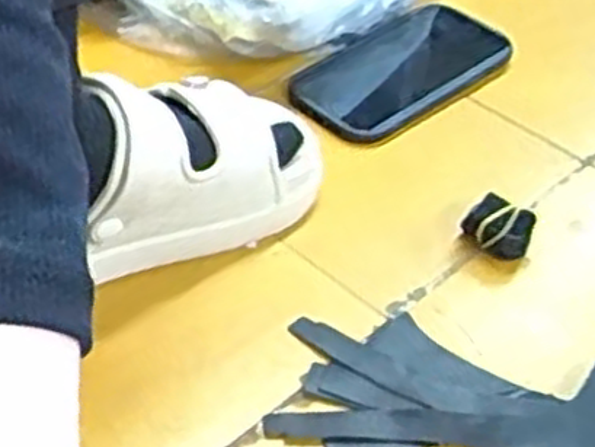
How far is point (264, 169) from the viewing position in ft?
1.854

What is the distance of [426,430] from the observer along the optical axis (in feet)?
1.656

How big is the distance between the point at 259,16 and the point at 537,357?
0.284 m

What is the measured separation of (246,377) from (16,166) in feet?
1.038

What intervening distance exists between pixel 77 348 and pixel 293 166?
0.386m

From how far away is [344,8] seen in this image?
69.7 centimetres

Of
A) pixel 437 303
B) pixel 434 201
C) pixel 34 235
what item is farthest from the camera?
pixel 434 201

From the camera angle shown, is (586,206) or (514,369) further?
(586,206)

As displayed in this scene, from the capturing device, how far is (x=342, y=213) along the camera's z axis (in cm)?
61.8

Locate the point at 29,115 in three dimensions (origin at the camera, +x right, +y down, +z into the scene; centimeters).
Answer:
(-6.4, -2.6, 23.1)

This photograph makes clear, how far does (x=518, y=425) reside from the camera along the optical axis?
50.6cm

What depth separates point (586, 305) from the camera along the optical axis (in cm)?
58.2

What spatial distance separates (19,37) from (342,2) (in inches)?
18.45

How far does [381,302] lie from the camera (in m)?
0.570

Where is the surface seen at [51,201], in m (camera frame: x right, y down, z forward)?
(-0.058, -0.005, 0.226)

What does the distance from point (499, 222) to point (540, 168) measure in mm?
97

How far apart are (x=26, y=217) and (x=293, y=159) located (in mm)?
383

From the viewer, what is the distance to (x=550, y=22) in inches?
30.34

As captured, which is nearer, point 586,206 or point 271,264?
point 271,264

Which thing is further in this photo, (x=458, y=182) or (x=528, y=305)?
(x=458, y=182)

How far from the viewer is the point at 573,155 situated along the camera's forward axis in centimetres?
67.5

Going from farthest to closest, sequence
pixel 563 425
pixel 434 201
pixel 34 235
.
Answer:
1. pixel 434 201
2. pixel 563 425
3. pixel 34 235

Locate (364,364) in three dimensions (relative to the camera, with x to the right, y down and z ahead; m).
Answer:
(0.036, 0.077, 0.532)
